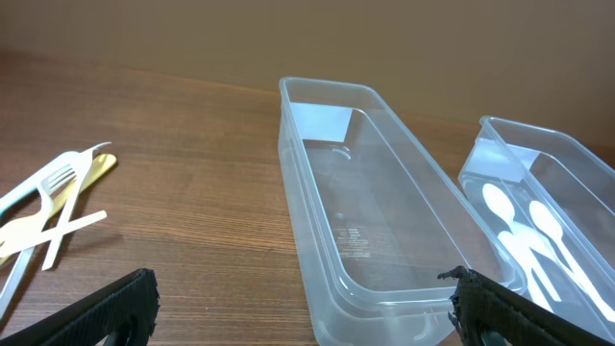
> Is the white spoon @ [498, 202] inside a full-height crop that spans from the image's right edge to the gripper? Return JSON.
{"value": "yes"}
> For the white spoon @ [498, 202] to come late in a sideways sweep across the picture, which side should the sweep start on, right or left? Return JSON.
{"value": "left"}
